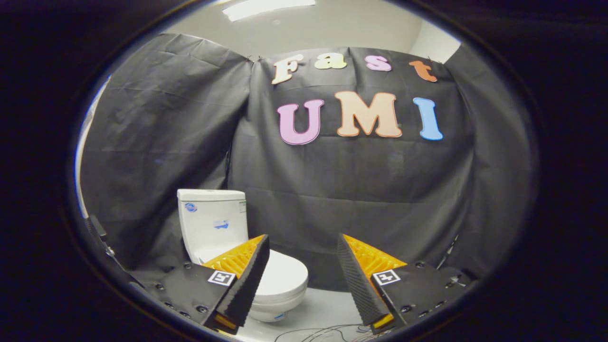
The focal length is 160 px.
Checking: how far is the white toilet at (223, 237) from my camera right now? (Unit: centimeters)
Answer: The depth is 67.1 cm.
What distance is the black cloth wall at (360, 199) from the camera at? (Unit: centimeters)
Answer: Depth: 73.3 cm.
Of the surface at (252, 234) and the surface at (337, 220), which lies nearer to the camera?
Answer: Going with the surface at (337, 220).
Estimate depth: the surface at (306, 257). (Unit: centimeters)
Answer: It's about 82.7 cm away.
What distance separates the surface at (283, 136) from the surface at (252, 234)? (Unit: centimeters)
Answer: My estimate is 75.3 cm.
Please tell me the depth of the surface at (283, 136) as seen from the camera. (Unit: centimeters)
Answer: Estimated at 87.0 cm.
